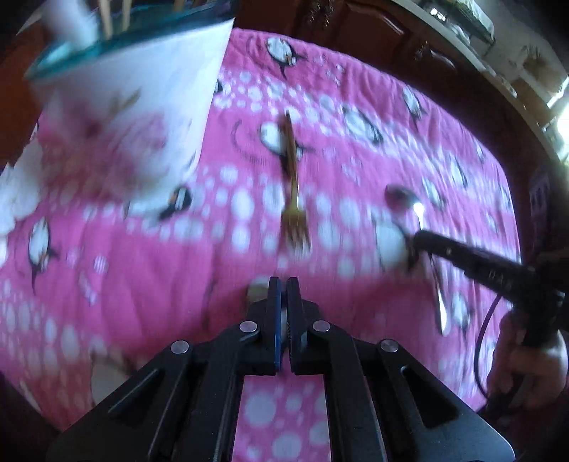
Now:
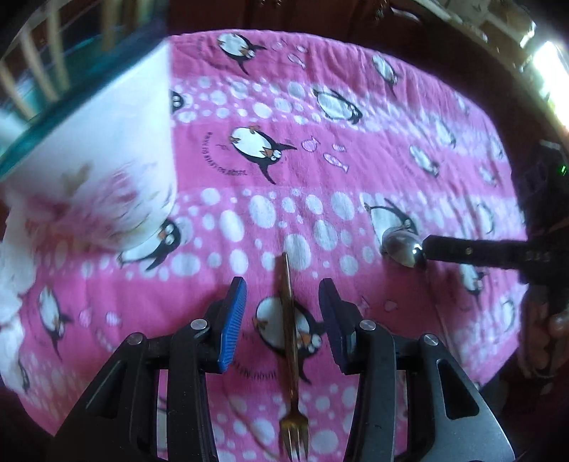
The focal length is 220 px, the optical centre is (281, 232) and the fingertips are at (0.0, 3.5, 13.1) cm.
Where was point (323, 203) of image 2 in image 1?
[332, 207]
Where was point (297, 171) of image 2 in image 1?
[313, 173]
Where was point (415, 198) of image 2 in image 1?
[419, 224]
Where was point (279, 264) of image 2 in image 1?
[279, 250]
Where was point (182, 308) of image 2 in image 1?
[174, 269]
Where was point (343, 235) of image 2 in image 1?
[346, 241]
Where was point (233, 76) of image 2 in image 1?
[273, 78]
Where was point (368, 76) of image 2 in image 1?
[396, 106]
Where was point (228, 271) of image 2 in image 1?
[228, 245]
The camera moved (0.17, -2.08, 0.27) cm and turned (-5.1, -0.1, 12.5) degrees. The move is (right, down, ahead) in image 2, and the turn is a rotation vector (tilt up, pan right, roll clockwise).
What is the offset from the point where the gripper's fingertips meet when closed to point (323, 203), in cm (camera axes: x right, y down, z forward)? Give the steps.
Same point in image 1: (332, 207)
Lens distortion: small
Without the rotation = (332, 207) rotated by (5.1, 0.1, -12.5) degrees = (324, 176)
Disparity in y = 176 - 203 = -27 px
Pixels from centre = 176 - 232 = -56 px
Depth = (focal length * move down - pixels from centre * move ahead) / disparity = (220 * (-2.08) - (-56) * 0.27) / (-27) = (-457.6 - (-15.12)) / (-27) = -442.48 / (-27) = 16.4 cm
Right of the camera = (x - centre x) * depth / focal length = (323 - 281) * 16.4 / 220 = 3.1 cm
Down from the camera = (y - centre y) * depth / focal length = (203 - 232) * 16.4 / 220 = -2.2 cm
Offset = (right, down, depth) - fingertips = (3.1, -2.2, 16.4) - (0.0, 3.5, 13.1) = (3.1, -5.7, 3.3) cm
If I closed now, would that point be between the fingertips? no
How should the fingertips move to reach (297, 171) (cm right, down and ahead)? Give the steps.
Same point in image 1: (313, 173)
Lens distortion: small
Without the rotation = (313, 173) rotated by (5.1, 0.1, -12.5) degrees = (298, 146)
Disparity in y = 146 - 171 = -25 px
Pixels from centre = 146 - 232 = -86 px
Depth = (focal length * move down - pixels from centre * move ahead) / disparity = (220 * (-2.08) - (-86) * 0.27) / (-25) = (-457.6 - (-23.22)) / (-25) = -434.38 / (-25) = 17.4 cm
Right of the camera = (x - centre x) * depth / focal length = (297 - 281) * 17.4 / 220 = 1.3 cm
Down from the camera = (y - centre y) * depth / focal length = (171 - 232) * 17.4 / 220 = -4.8 cm
Offset = (right, down, depth) - fingertips = (1.3, -4.8, 17.4) - (0.0, 3.5, 13.1) = (1.3, -8.3, 4.3) cm
If I closed now, would that point be between the fingertips? no
